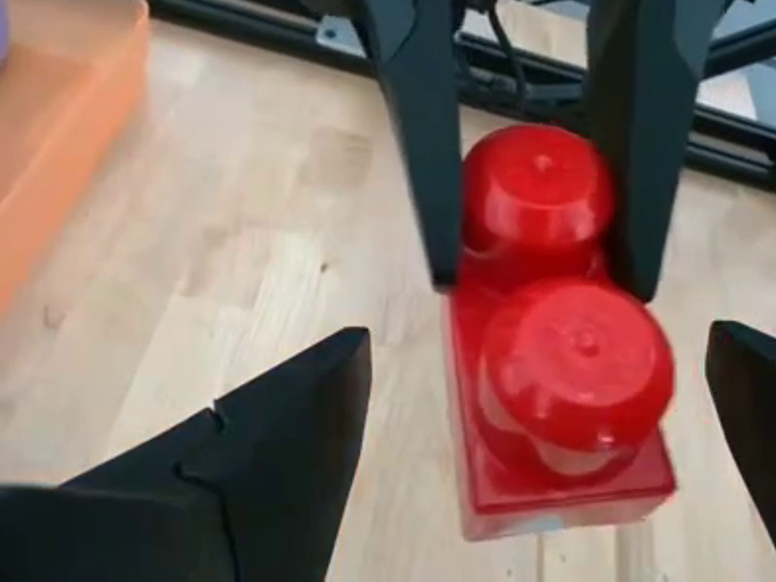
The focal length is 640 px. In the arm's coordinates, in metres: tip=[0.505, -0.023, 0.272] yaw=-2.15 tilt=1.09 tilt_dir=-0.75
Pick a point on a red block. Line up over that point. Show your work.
Red block: pixel (561, 357)
Going straight down, the gripper lands at: (535, 344)
Gap right in the image ~ -0.004 m
Gap up in the image ~ -0.014 m
Image right, in the arm's axes = (cos(yaw), sin(yaw)) = (cos(-2.15), sin(-2.15)) = (-0.547, -0.837)
Image up, in the arm's axes = (-sin(yaw), cos(yaw)) = (0.837, -0.547)
Move = gap right * image right + gap up * image up = -0.004 * (-0.547, -0.837) + (-0.014) * (0.837, -0.547) = (-0.010, 0.011) m
Goal = tip + move = (0.505, -0.023) + (-0.010, 0.011) = (0.495, -0.012) m
Length of the move = sqrt((-0.010)**2 + 0.011**2) = 0.015 m
Lined up before moving (within 0.02 m)? 0.015 < 0.02, so yes
